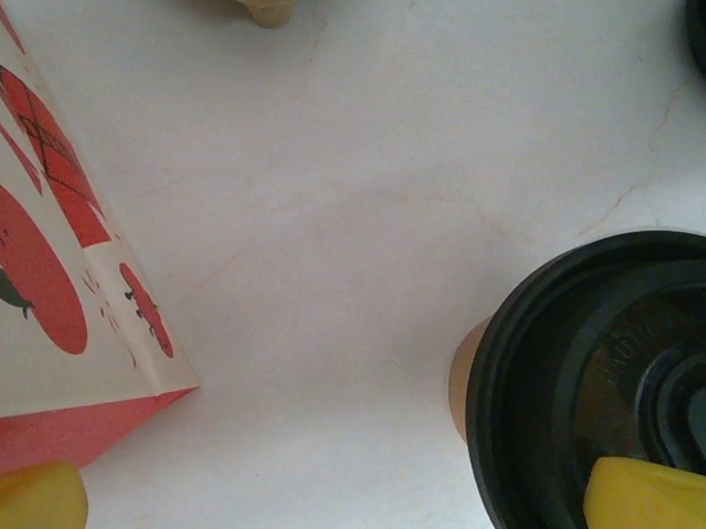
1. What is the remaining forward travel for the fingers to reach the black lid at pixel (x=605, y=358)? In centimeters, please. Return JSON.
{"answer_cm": 2.1}
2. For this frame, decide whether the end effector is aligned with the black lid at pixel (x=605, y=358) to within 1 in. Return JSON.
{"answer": false}
